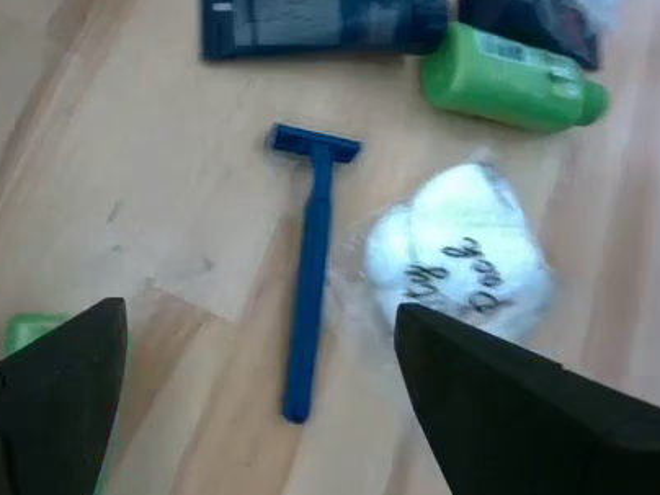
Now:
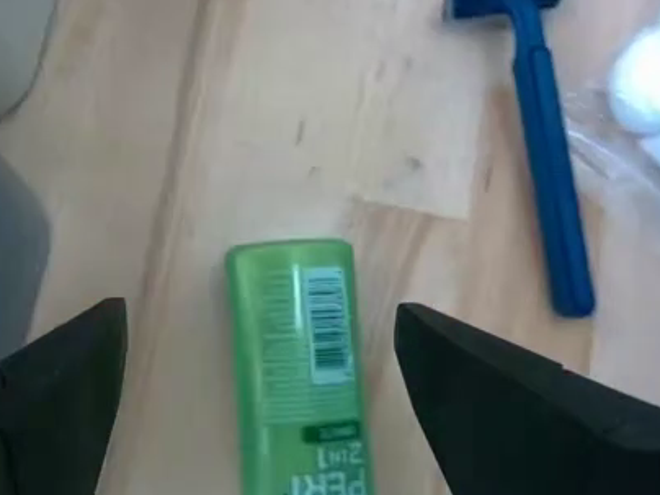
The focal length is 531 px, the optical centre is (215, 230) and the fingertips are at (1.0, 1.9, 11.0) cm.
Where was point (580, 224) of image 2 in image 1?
[316, 347]
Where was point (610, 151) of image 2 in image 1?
[352, 292]
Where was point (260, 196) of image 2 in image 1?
[60, 263]
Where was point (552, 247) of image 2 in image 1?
[291, 363]
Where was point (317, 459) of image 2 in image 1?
out of view
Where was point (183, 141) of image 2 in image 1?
out of view
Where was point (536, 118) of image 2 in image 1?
[309, 255]
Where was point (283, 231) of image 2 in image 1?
[74, 300]
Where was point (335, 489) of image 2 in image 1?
out of view
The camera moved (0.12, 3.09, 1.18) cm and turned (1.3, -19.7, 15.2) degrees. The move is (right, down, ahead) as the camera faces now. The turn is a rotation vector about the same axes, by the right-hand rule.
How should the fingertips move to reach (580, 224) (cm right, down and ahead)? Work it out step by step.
In image 1: (316, 347)
Lens distortion: small
Corrected for the turn = (316, 347) rotated by (-1.3, 19.7, -15.2) degrees = (562, 316)
Shift in y = 316 - 224 = 92 px
Pixels from centre = 316 - 230 = 86 px
Depth = (focal length · move down - pixels from centre · move ahead) / shift = (531 · 3.09 - 86 · 1.18) / 92 = (1640.79 - 101.48) / 92 = 1539.31 / 92 = 16.7 cm
Right of the camera = (x - centre x) · depth / focal length = (580 - 215) · 16.7 / 531 = 11.5 cm
Down from the camera = (y - centre y) · depth / focal length = (224 - 230) · 16.7 / 531 = -0.2 cm
Offset = (right, down, depth) - fingertips = (11.5, -0.2, 16.7) - (1.0, 1.9, 11.0) = (10.5, -2.1, 5.7) cm
Between the fingers? no
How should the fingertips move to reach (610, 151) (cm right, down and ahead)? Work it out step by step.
In image 1: (352, 292)
Lens distortion: small
Corrected for the turn = (352, 292) rotated by (-1.3, 19.7, -15.2) degrees = (590, 244)
Shift in y = 244 - 151 = 93 px
Pixels from centre = 244 - 230 = 14 px
Depth = (focal length · move down - pixels from centre · move ahead) / shift = (531 · 3.09 - 14 · 1.18) / 93 = (1640.79 - 16.52) / 93 = 1624.27 / 93 = 17.5 cm
Right of the camera ≈ 13.2 cm
Down from the camera ≈ -2.6 cm
Offset = (right, down, depth) - fingertips = (13.2, -2.6, 17.5) - (1.0, 1.9, 11.0) = (12.2, -4.5, 6.5) cm
Between the fingers? no
